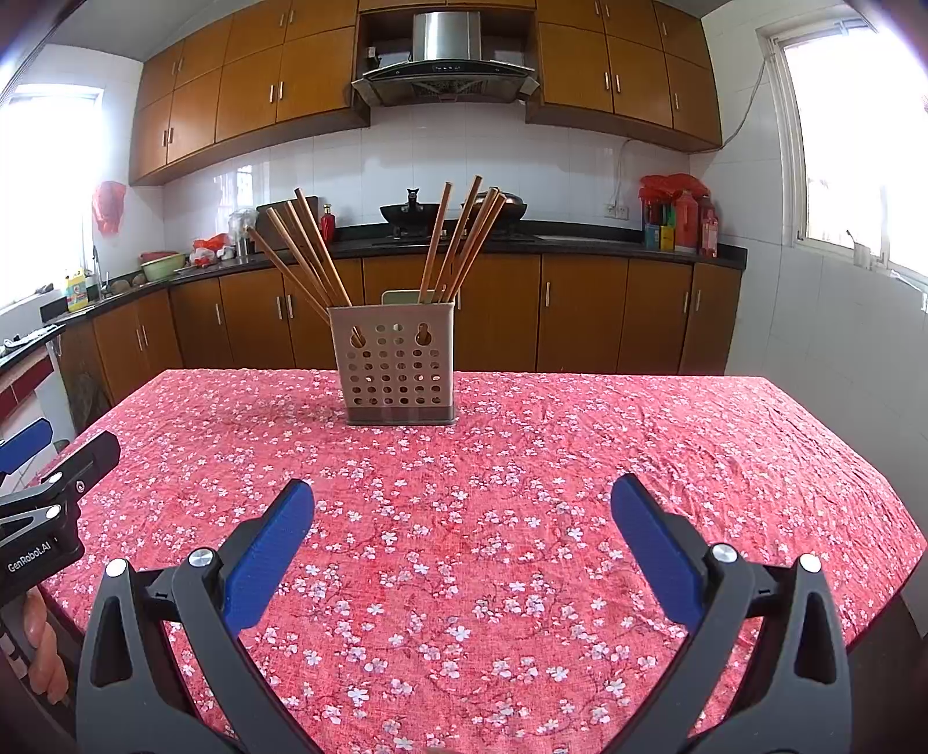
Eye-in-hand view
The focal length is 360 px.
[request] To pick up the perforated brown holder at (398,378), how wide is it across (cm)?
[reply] 13.0 centimetres.
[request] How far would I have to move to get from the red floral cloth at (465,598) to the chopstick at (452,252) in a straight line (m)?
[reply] 0.297 metres.
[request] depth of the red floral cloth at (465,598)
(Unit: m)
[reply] 0.212 metres.
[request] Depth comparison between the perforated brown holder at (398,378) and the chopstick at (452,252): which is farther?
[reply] The perforated brown holder.
